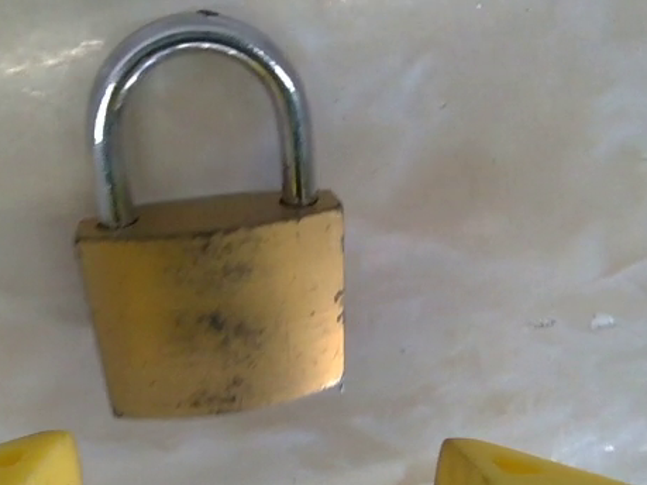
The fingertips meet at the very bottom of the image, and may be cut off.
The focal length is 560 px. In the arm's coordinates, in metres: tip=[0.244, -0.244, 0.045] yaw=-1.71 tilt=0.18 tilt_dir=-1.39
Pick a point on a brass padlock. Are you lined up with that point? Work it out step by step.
Brass padlock: pixel (214, 313)
Spot straight below the gripper: (246, 411)
Gap right in the picture ≈ -0.005 m
Gap up in the picture ≈ 0.022 m
Picture right, in the arm's axes = (cos(yaw), sin(yaw)) = (cos(-1.71), sin(-1.71)) = (-0.139, -0.990)
Picture up, in the arm's axes = (-sin(yaw), cos(yaw)) = (0.990, -0.139)
Move = gap right × picture right + gap up × picture up = -0.005 × (-0.139, -0.990) + 0.022 × (0.990, -0.139) = (0.022, 0.002) m
New position = tip + move = (0.244, -0.244) + (0.022, 0.002) = (0.266, -0.242) m
Distance to move = √(0.022² + 0.002²) = 0.022 m
Lined up (within 0.02 m)? 0.022 ≥ 0.02, so no
